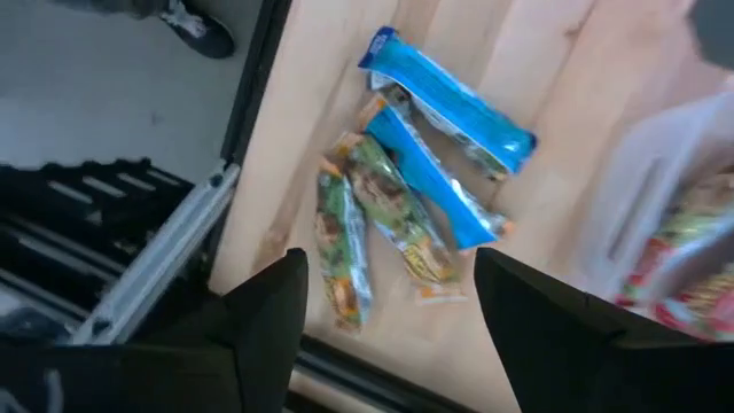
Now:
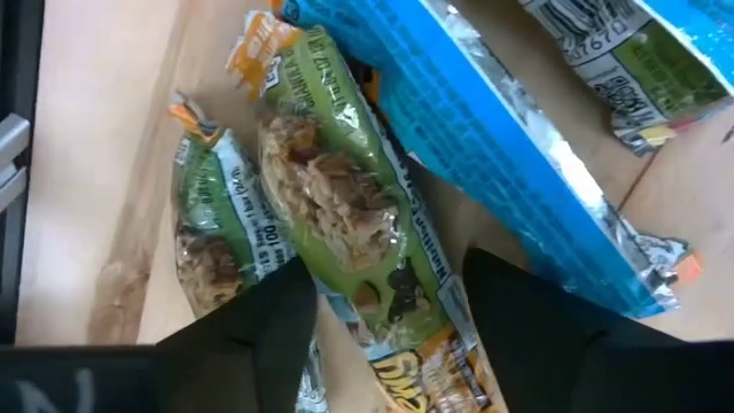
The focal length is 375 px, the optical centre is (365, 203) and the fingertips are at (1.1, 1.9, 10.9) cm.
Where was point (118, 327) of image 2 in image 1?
[268, 263]
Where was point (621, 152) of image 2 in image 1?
[487, 181]
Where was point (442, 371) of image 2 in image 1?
[429, 253]
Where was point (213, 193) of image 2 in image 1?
[332, 196]
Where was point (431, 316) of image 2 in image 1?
[422, 232]
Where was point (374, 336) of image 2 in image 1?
[400, 239]
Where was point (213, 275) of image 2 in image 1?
[329, 230]
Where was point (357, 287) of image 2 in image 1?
[392, 221]
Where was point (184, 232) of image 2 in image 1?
[322, 212]
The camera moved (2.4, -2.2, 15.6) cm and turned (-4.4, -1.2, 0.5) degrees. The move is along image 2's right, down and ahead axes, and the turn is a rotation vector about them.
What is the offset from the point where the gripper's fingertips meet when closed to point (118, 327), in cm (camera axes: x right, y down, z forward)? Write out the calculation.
Match in image 1: (268, 263)
Lens distortion: small
Without the rotation = (268, 263) rotated by (4.4, 1.2, -0.5) degrees = (278, 234)
Disparity in x = 278 - 118 = 160 px
Pixels from centre = 278 - 365 = -87 px
Depth = (focal length * move right - pixels from centre * move ahead) / disparity = (375 * 2.4 - (-87) * 15.6) / 160 = (900 - (-1357.2)) / 160 = 2257.2 / 160 = 14.1 cm
Right of the camera = (x - centre x) * depth / focal length = (118 - 365) * 14.1 / 375 = -9.3 cm
Down from the camera = (y - centre y) * depth / focal length = (327 - 203) * 14.1 / 375 = 4.7 cm
Offset = (right, down, depth) - fingertips = (-9.3, 4.7, 14.1) - (1.1, 1.9, 10.9) = (-10.4, 2.8, 3.2) cm
Would closing now pinch that exact spot? no
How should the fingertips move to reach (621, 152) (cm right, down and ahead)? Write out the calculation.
Match in image 1: (487, 181)
Lens distortion: small
Without the rotation = (487, 181) rotated by (4.4, 1.2, -0.5) degrees = (496, 151)
Disparity in x = 496 - 621 = -125 px
Pixels from centre = 496 - 365 = 131 px
Depth = (focal length * move right - pixels from centre * move ahead) / disparity = (375 * 2.4 - 131 * 15.6) / (-125) = (900 - 2043.6) / (-125) = -1143.6 / (-125) = 9.1 cm
Right of the camera = (x - centre x) * depth / focal length = (621 - 365) * 9.1 / 375 = 6.2 cm
Down from the camera = (y - centre y) * depth / focal length = (152 - 203) * 9.1 / 375 = -1.2 cm
Offset = (right, down, depth) - fingertips = (6.2, -1.2, 9.1) - (1.1, 1.9, 10.9) = (5.1, -3.1, -1.8) cm
Would closing now pinch that exact spot? no
